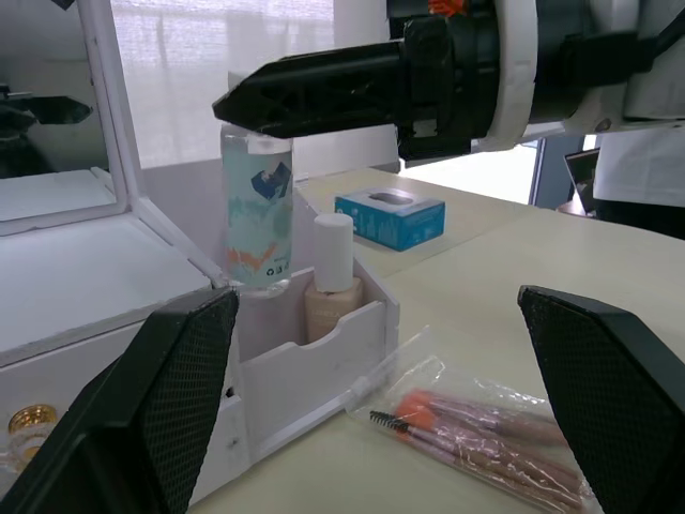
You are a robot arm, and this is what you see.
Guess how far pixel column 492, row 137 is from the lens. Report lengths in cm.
The camera is 16.4 cm from pixel column 492, row 137.
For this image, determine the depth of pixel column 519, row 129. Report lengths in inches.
Maybe 6.2 in.
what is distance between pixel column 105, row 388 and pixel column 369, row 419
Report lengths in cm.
It's about 23.2 cm.
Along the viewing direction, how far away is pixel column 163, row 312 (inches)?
Somewhere near 3.0 in.
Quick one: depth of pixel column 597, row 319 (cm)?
Roughly 7.4 cm.
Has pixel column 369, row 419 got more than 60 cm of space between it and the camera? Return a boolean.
False
